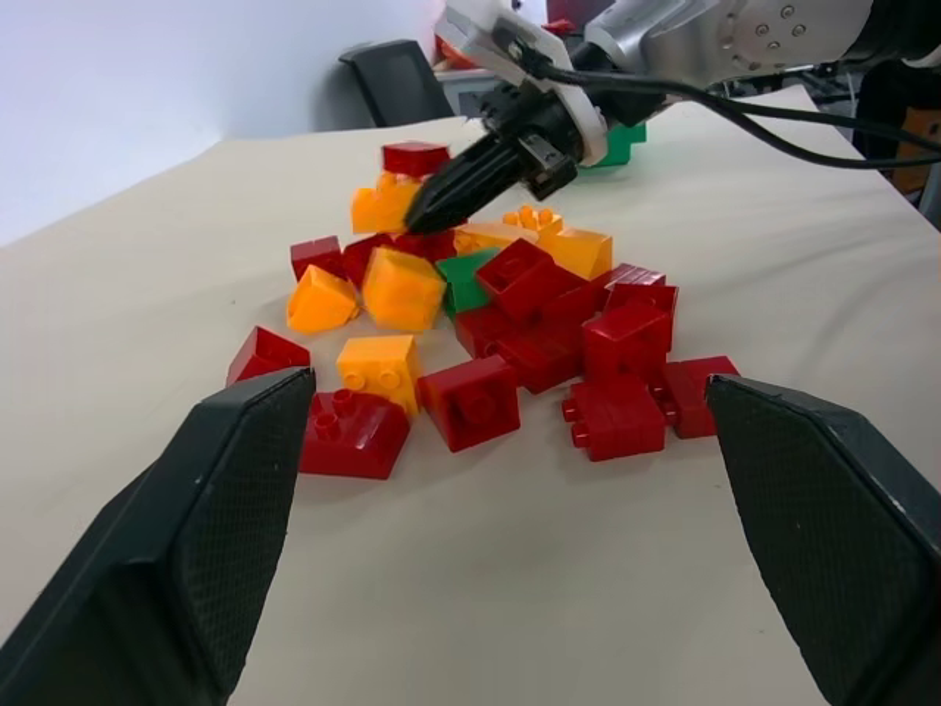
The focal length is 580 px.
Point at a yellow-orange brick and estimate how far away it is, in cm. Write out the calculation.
Position in the image: (403, 290)
Edges: (365, 282), (440, 303)
Apparent size = sqrt((440 - 365)^2 + (303 - 282)^2) = 78 px
Real size: about 4.4 cm
Depth = focal length * real size / apparent size = 580 * 4.4 / 78 = 32.7 cm
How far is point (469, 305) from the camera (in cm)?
29.5
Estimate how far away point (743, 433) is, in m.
0.091
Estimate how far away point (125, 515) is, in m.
0.060
